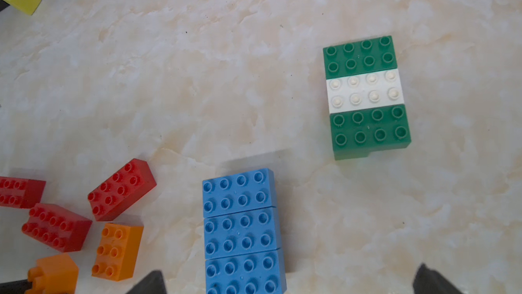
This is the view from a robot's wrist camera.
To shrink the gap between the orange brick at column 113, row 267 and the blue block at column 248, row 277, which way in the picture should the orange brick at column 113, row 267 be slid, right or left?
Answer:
Right.
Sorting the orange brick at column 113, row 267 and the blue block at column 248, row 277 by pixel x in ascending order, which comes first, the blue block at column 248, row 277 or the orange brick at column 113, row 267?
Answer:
The orange brick.
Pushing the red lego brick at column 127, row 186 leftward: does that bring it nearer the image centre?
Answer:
No.
